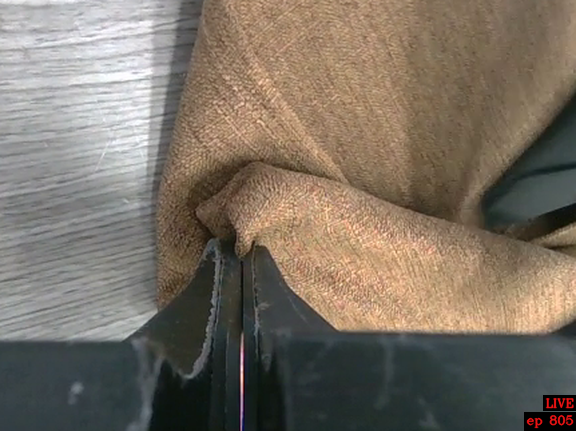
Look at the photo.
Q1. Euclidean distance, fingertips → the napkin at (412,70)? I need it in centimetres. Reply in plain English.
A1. Around 9.6 centimeters, I'd say.

